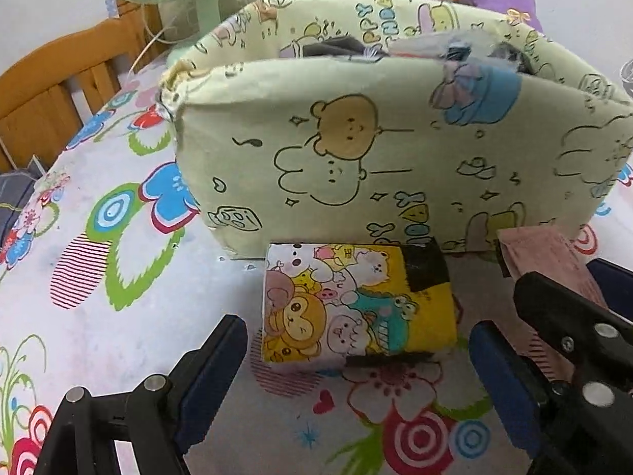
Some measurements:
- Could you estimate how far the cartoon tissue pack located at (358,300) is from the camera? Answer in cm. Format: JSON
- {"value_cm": 11.2}
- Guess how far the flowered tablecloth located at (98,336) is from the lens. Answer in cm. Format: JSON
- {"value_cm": 11.7}
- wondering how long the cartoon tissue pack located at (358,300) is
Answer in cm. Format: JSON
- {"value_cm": 7.2}
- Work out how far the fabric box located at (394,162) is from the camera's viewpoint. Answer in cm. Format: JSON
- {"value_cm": 10.2}
